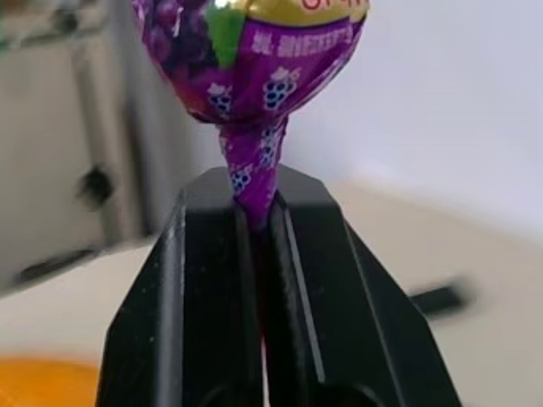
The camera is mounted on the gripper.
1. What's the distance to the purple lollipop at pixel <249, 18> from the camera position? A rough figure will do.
0.07 m
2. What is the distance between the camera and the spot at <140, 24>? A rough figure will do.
0.08 m
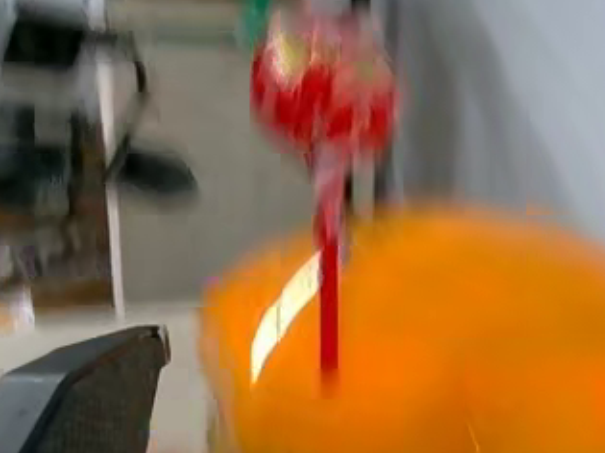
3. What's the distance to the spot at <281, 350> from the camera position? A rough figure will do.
0.18 m
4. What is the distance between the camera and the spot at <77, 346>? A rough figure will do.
0.09 m
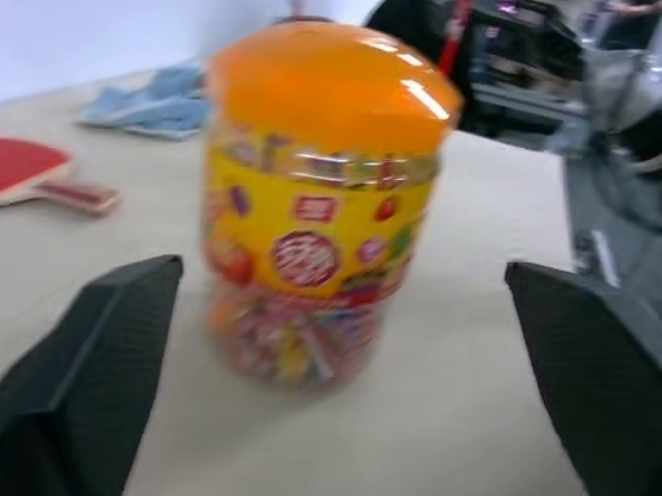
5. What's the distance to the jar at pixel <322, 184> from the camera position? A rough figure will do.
0.21 m
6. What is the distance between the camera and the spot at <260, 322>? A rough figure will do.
0.26 m
